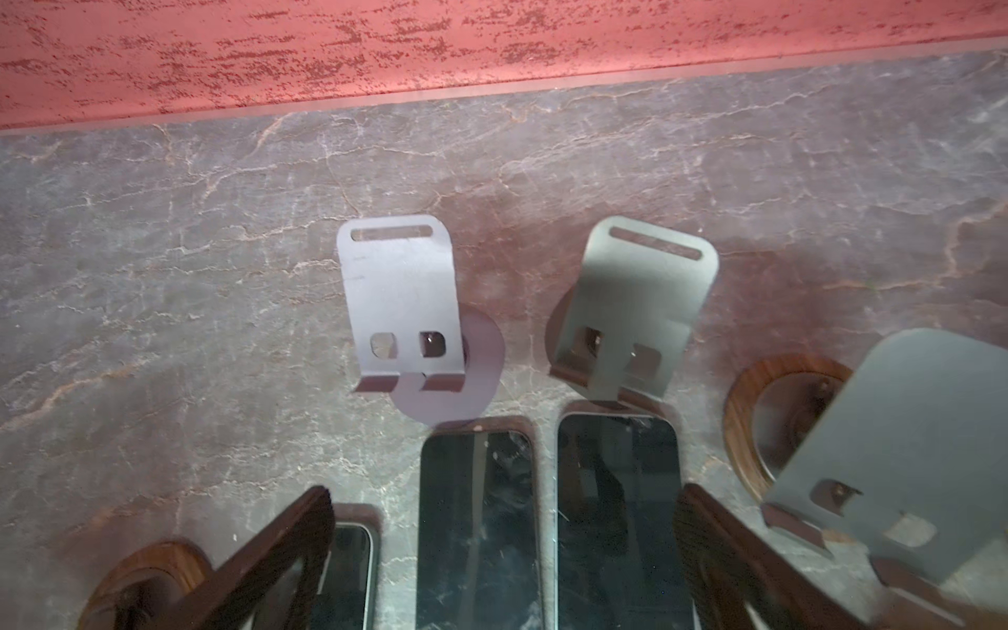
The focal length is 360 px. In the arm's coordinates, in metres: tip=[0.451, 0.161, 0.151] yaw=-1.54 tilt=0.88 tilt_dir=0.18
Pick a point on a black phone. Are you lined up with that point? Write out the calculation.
Black phone: pixel (478, 554)
Going straight down, the gripper lands at: (532, 484)
Error right in the picture ≈ -0.033 m
Error up in the picture ≈ -0.034 m
Picture right, in the arm's axes = (cos(yaw), sin(yaw)) = (cos(-1.54), sin(-1.54)) = (0.031, -1.000)
Picture up, in the arm's axes = (-sin(yaw), cos(yaw)) = (1.000, 0.031)
Move = error right * picture right + error up * picture up = -0.033 * (0.031, -1.000) + (-0.034) * (1.000, 0.031) = (-0.035, 0.032) m
Goal = tip + move = (0.451, 0.161) + (-0.035, 0.032) = (0.416, 0.193) m
Distance to move = sqrt((-0.035)^2 + 0.032^2) = 0.047 m
Lined up (within 0.02 m)? 0.047 >= 0.02, so no
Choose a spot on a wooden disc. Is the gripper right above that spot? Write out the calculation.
Wooden disc: pixel (772, 368)
Going straight down, the gripper lands at: (532, 484)
Error right in the picture ≈ 0.147 m
Error up in the picture ≈ 0.059 m
Picture right, in the arm's axes = (cos(yaw), sin(yaw)) = (cos(-1.54), sin(-1.54)) = (0.031, -1.000)
Picture up, in the arm's axes = (-sin(yaw), cos(yaw)) = (1.000, 0.031)
Move = error right * picture right + error up * picture up = 0.147 * (0.031, -1.000) + 0.059 * (1.000, 0.031) = (0.064, -0.145) m
Goal = tip + move = (0.451, 0.161) + (0.064, -0.145) = (0.515, 0.016) m
Distance to move = sqrt(0.064^2 + (-0.145)^2) = 0.158 m
Lined up (within 0.02 m)? 0.158 >= 0.02, so no
